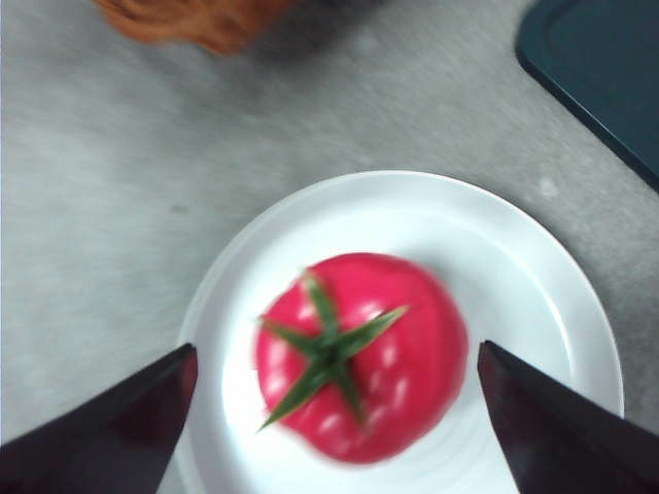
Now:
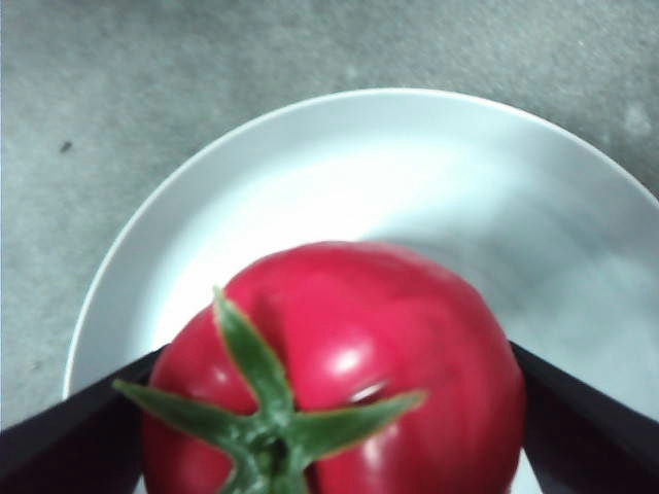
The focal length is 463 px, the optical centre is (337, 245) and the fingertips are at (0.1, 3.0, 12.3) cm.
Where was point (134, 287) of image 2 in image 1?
[225, 294]
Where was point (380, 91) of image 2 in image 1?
[384, 171]
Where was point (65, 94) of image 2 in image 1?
[180, 175]
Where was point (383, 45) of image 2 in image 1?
[386, 144]
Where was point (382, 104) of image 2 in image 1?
[386, 179]
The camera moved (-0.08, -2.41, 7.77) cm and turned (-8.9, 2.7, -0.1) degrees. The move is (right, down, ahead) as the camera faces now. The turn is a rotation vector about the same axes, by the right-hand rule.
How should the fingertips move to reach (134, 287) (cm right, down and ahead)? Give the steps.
In image 1: (225, 294)
Lens distortion: small
Corrected for the turn = (225, 294) rotated by (8.9, -2.7, 0.1) degrees = (202, 222)
Shift in x = 202 - 134 = 68 px
Pixels from centre = 202 - 337 = -135 px
Depth = (focal length * move right - pixels from centre * move ahead) / shift = (463 * (-0.08) - (-135) * 7.77) / 68 = (-37.04 - (-1048.95)) / 68 = 1011.91 / 68 = 14.9 cm
Right of the camera = (x - centre x) * depth / focal length = (134 - 337) * 14.9 / 463 = -6.5 cm
Down from the camera = (y - centre y) * depth / focal length = (287 - 245) * 14.9 / 463 = 1.4 cm
Offset = (right, down, depth) - fingertips = (-6.5, 1.4, 14.9) - (0.1, 3.0, 12.3) = (-6.6, -1.6, 2.6) cm
Would closing now pinch that exact spot? no
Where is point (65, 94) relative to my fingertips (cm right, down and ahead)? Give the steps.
In image 1: (180, 175)
Lens distortion: small
Corrected for the turn = (180, 175) rotated by (8.9, -2.7, 0.1) degrees = (149, 97)
Shift in x = 149 - 65 = 84 px
Pixels from centre = 149 - 337 = -188 px
Depth = (focal length * move right - pixels from centre * move ahead) / shift = (463 * (-0.08) - (-188) * 7.77) / 84 = (-37.04 - (-1460.76)) / 84 = 1423.72 / 84 = 16.9 cm
Right of the camera = (x - centre x) * depth / focal length = (65 - 337) * 16.9 / 463 = -9.9 cm
Down from the camera = (y - centre y) * depth / focal length = (94 - 245) * 16.9 / 463 = -5.5 cm
Offset = (right, down, depth) - fingertips = (-9.9, -5.5, 16.9) - (0.1, 3.0, 12.3) = (-10.0, -8.5, 4.6) cm
Would closing now pinch that exact spot? no
